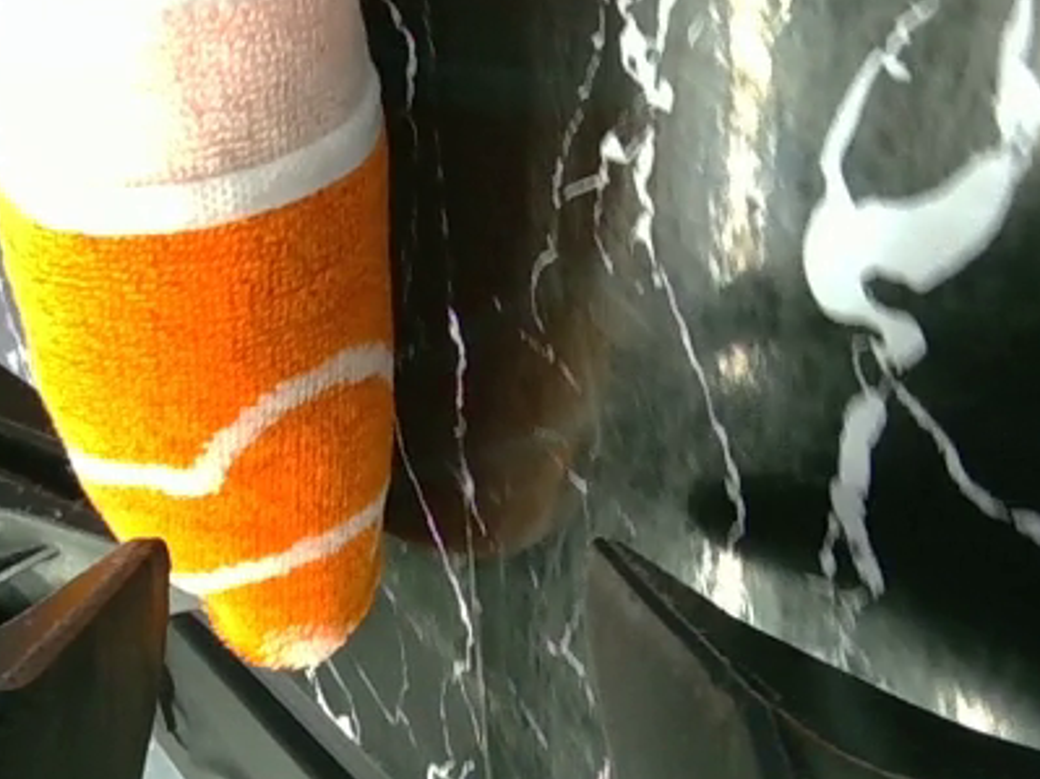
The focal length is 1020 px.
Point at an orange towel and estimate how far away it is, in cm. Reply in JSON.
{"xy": [181, 92], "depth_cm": 13.7}
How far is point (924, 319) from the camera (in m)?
0.107
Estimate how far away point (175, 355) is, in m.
0.157
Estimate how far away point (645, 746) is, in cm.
11.4
